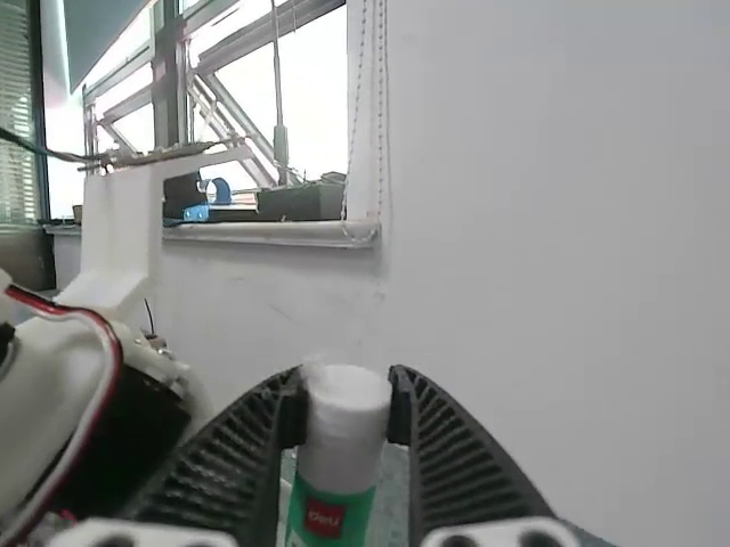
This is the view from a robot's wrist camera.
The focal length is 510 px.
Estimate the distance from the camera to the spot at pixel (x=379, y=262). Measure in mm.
578

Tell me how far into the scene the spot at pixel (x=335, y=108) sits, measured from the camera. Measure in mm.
770

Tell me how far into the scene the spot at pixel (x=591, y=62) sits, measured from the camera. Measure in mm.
405

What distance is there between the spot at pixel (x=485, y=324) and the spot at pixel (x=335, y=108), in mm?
441

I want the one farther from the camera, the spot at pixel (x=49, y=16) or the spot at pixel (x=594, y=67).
spot at pixel (x=49, y=16)

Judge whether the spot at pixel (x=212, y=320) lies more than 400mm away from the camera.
Yes

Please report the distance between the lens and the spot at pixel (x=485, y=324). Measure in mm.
485

